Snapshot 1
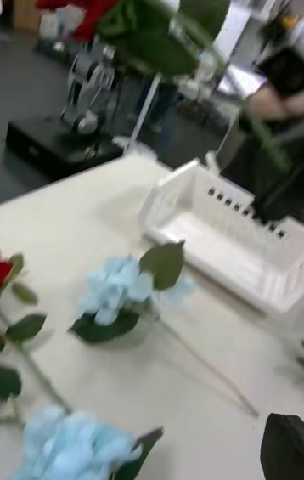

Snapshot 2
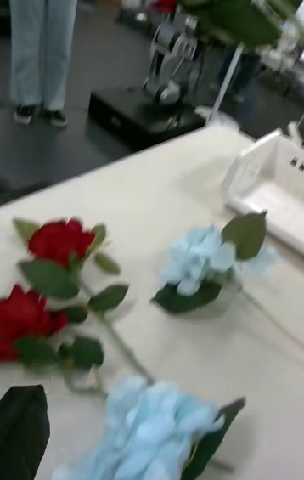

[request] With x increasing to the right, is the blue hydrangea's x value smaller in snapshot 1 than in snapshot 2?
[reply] Yes
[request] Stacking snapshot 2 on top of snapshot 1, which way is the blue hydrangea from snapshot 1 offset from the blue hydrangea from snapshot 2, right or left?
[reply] Left
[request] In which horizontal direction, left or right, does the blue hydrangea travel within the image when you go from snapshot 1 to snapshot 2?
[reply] Right
